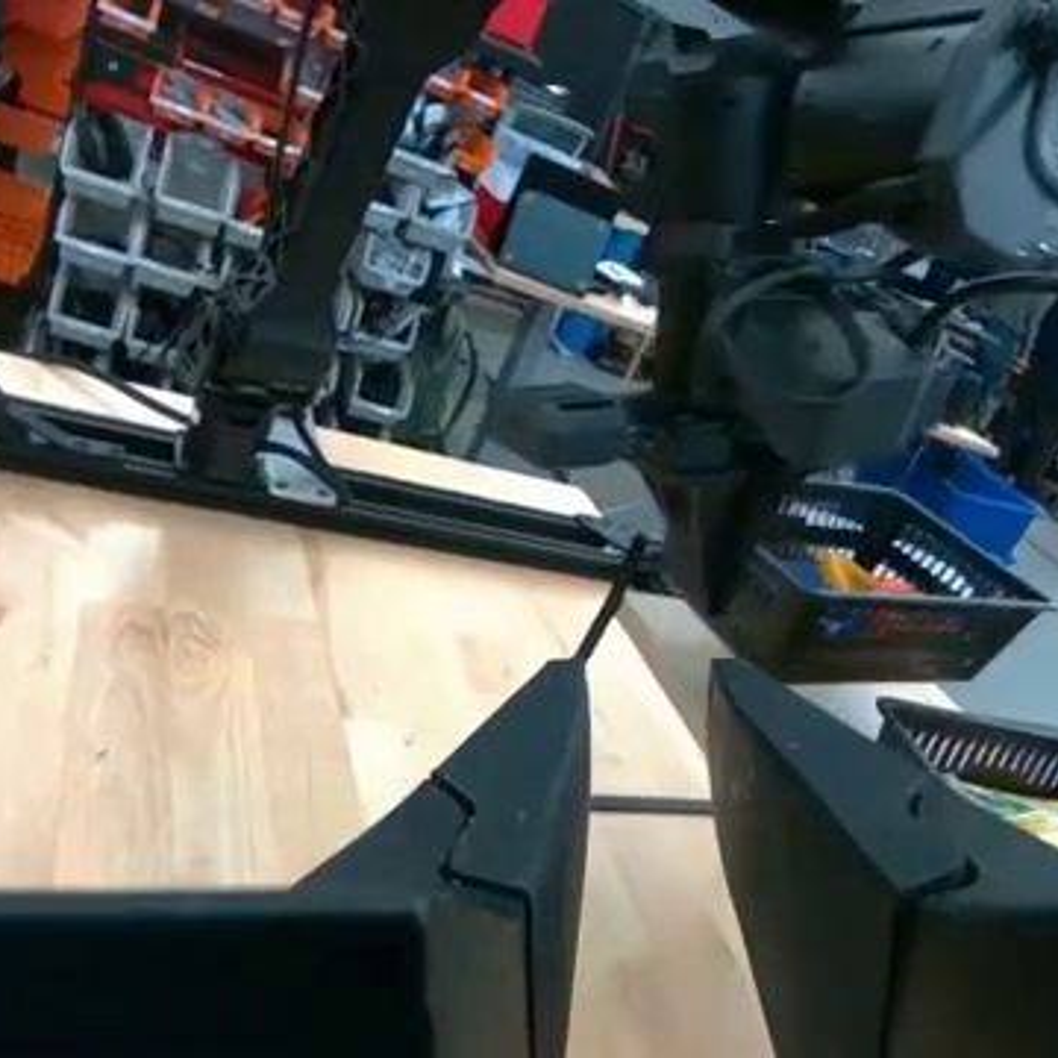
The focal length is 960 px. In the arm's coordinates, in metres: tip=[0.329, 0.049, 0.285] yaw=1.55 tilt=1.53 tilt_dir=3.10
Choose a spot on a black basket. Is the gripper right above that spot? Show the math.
Black basket: pixel (1053, 765)
Going straight down, the gripper lands: below the image
Offset right in the image: about 0.266 m
Offset up in the image: about 0.249 m
Image right, in the arm's axes = (cos(yaw), sin(yaw)) = (cos(1.55), sin(1.55)) = (0.021, 1.000)
Image up, in the arm's axes = (-sin(yaw), cos(yaw)) = (-1.000, 0.021)
Move = offset right * image right + offset up * image up = 0.266 * (0.021, 1.000) + 0.249 * (-1.000, 0.021) = (-0.243, 0.271) m
Goal = tip + move = (0.329, 0.049) + (-0.243, 0.271) = (0.086, 0.320) m
Distance to move = sqrt((-0.243)^2 + 0.271^2) = 0.364 m
Lined up (within 0.02 m)? 0.364 >= 0.02, so no
